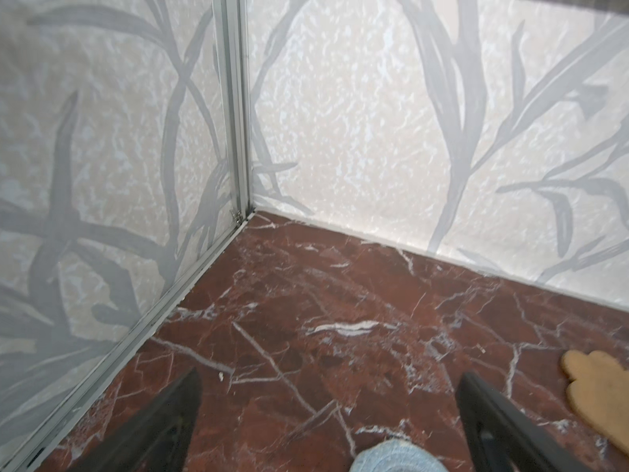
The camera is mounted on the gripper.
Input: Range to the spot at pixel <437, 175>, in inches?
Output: 17.3in
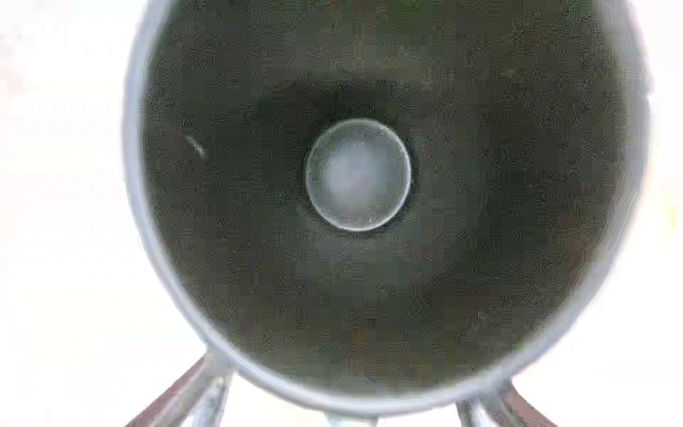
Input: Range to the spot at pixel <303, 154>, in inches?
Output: 5.1in
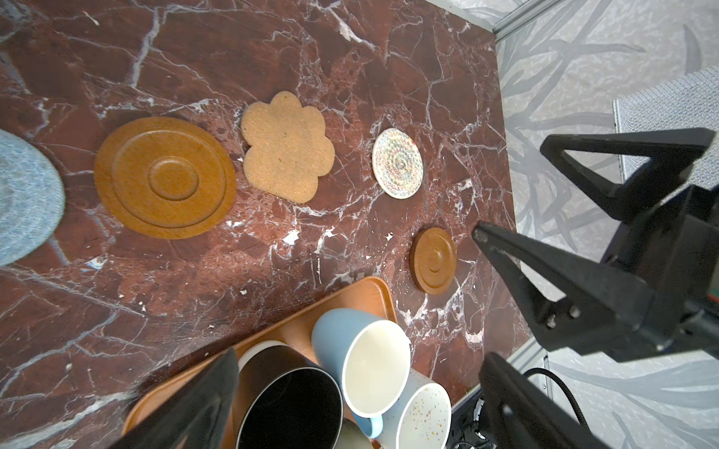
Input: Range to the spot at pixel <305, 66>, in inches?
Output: 13.1in
